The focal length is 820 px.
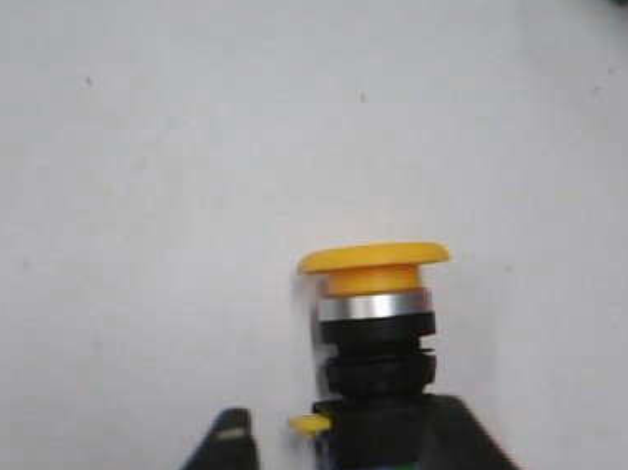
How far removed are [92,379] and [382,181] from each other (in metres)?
0.096

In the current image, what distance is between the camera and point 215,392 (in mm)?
220

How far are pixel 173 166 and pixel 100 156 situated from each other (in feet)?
0.063

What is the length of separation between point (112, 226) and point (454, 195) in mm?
97

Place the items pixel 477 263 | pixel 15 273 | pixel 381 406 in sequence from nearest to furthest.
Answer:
pixel 381 406 < pixel 15 273 < pixel 477 263

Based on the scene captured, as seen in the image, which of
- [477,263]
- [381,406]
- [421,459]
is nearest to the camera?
[421,459]

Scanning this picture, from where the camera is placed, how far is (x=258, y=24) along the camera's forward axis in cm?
23.4

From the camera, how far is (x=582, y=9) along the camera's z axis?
25.1cm

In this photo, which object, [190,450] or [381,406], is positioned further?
[190,450]

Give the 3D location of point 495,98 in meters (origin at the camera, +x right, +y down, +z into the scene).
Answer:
(0.054, -0.041, 0.243)

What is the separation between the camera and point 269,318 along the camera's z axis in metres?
0.224

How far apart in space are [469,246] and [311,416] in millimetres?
70

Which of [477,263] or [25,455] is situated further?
[477,263]

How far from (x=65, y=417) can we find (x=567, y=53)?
17.8cm

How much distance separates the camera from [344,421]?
0.193m

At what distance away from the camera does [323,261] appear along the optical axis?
0.648 feet

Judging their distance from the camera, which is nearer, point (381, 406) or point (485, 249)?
point (381, 406)

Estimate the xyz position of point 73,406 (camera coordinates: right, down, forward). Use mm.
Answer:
(-62, 44, 214)

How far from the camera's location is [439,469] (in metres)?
0.096

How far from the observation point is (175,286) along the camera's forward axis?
22.1 centimetres

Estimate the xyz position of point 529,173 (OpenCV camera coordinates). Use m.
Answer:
(0.064, -0.018, 0.242)

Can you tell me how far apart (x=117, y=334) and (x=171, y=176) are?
4.5cm

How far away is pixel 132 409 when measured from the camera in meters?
0.216
